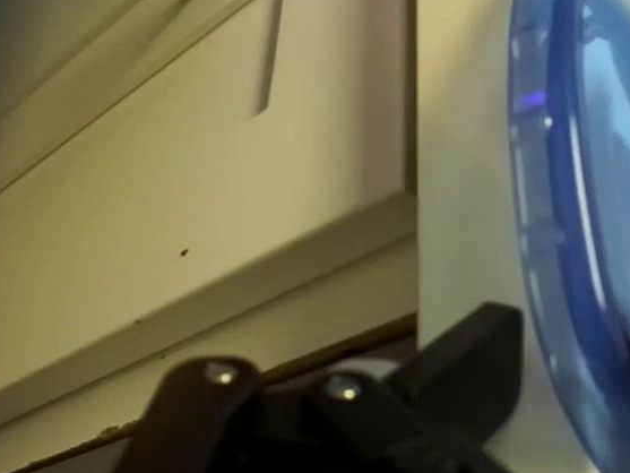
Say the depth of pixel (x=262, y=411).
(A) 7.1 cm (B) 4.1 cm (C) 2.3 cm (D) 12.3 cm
(D) 12.3 cm
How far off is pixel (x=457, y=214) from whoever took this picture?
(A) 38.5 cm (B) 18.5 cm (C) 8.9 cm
(B) 18.5 cm
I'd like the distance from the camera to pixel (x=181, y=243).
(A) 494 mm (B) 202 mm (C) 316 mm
(C) 316 mm
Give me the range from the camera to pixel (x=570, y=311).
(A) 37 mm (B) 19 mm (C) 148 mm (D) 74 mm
(C) 148 mm
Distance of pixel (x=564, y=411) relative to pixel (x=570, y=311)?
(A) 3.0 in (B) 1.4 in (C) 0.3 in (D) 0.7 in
(D) 0.7 in
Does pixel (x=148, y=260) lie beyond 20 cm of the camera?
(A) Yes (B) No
(A) Yes
